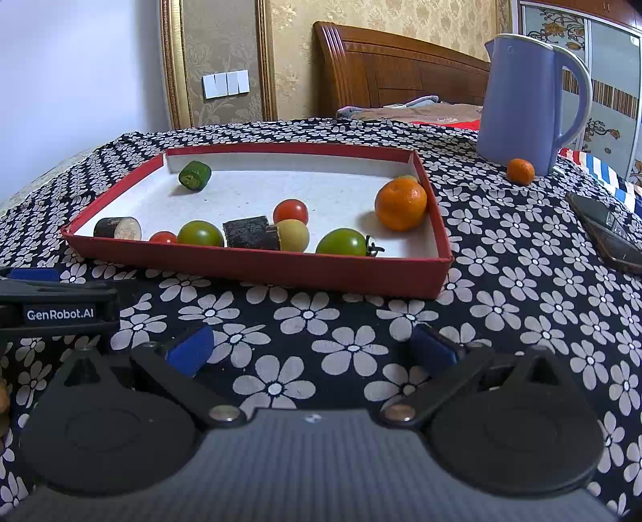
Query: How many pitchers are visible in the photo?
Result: There is one pitcher visible in the photo.
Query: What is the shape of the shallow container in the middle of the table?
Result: The shallow container is rectangular.
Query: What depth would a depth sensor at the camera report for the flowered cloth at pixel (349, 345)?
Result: The camera is 150 mm from the flowered cloth at pixel (349, 345).
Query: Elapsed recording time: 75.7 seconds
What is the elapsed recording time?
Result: The elapsed recording time is 75.7 seconds.
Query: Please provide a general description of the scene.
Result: A red-rimmed container with a white interior holds several small fruits, vegetables and dark-wrapped pieces on a table covered with a black and white floral cloth. A pitcher stands behind it to the right, and a wooden headboard is visible in the background. Black gripper parts occupy the foreground.
